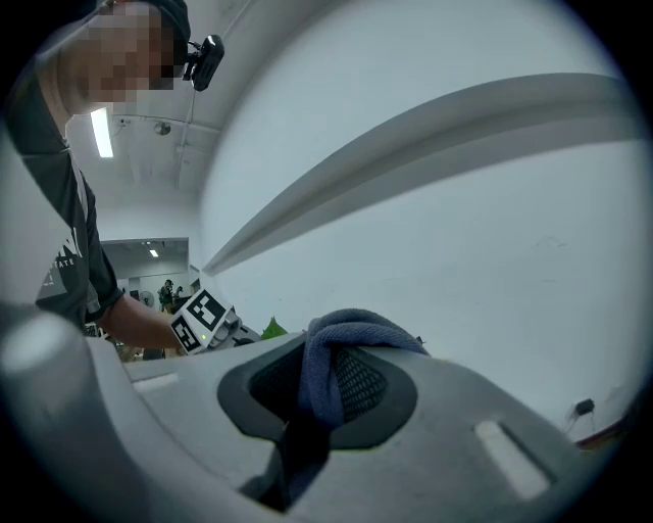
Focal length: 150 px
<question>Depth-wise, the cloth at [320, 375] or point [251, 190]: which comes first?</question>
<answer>The cloth at [320, 375]</answer>
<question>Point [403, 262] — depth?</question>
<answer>~49.4 cm</answer>
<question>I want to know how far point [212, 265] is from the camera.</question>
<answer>~203.8 cm</answer>
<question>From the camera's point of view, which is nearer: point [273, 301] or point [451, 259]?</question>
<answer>Point [451, 259]</answer>
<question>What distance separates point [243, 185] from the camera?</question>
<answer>~91.9 cm</answer>
